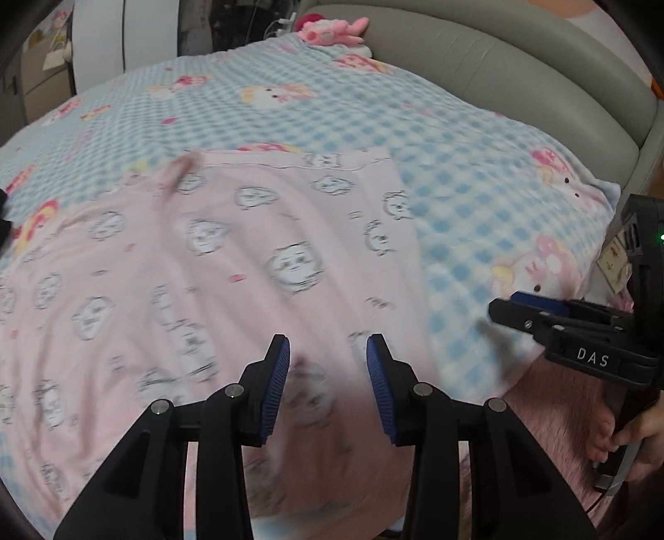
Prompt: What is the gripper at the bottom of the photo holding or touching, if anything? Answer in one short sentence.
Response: The gripper's jaws are open with nothing held between them.

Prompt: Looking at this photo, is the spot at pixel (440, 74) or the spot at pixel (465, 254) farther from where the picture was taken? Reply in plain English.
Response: Ranking the spot at pixel (440, 74) and the spot at pixel (465, 254) by depth, the farther comes out as the spot at pixel (440, 74).

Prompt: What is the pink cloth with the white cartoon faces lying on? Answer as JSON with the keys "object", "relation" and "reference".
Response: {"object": "pink cloth with white cartoon faces", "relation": "on", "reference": "bed with a blue and white checked cover"}

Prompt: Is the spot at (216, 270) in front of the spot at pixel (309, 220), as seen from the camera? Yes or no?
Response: Yes

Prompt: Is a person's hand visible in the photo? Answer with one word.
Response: Yes

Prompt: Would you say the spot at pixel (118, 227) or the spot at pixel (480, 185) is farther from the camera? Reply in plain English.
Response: Seen from the camera, of the spot at pixel (118, 227) and the spot at pixel (480, 185) the further one is the spot at pixel (480, 185).

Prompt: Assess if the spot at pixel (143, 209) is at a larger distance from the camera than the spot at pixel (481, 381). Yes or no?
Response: Yes

